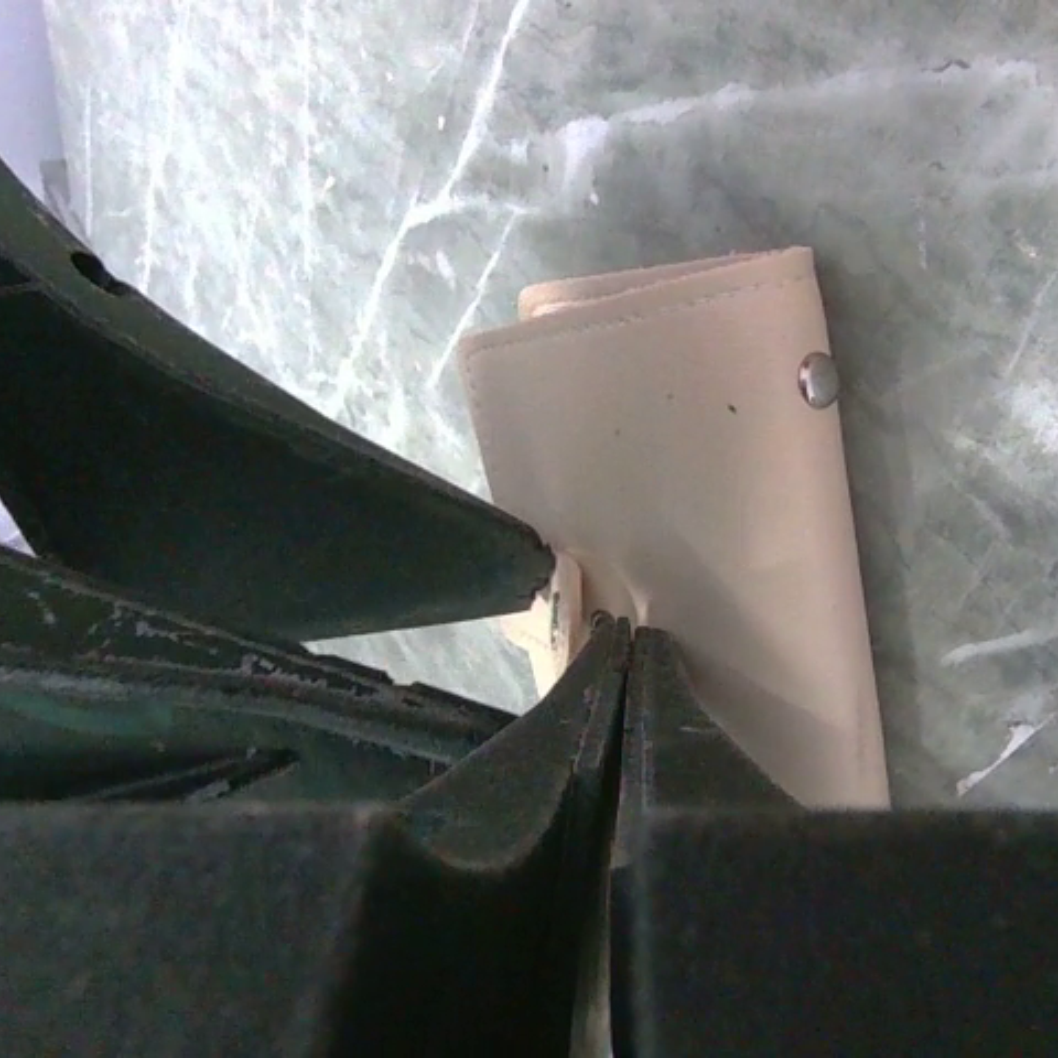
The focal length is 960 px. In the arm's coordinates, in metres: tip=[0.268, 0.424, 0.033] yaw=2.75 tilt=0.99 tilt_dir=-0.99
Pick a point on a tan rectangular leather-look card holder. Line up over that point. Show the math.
Tan rectangular leather-look card holder: pixel (655, 435)
Going straight down, the gripper lands at: (727, 609)
Offset right in the image ≈ 0.004 m
Offset up in the image ≈ 0.035 m
Image right, in the arm's axes = (cos(yaw), sin(yaw)) = (cos(2.75), sin(2.75)) = (-0.924, 0.382)
Image up, in the arm's axes = (-sin(yaw), cos(yaw)) = (-0.382, -0.924)
Move = offset right × image right + offset up × image up = 0.004 × (-0.924, 0.382) + 0.035 × (-0.382, -0.924) = (-0.017, -0.031) m
New position = tip + move = (0.268, 0.424) + (-0.017, -0.031) = (0.251, 0.393) m
Length of the move = √((-0.017)² + (-0.031)²) = 0.035 m
Lined up to begin with (within 0.02 m)? 0.035 ≥ 0.02, so no
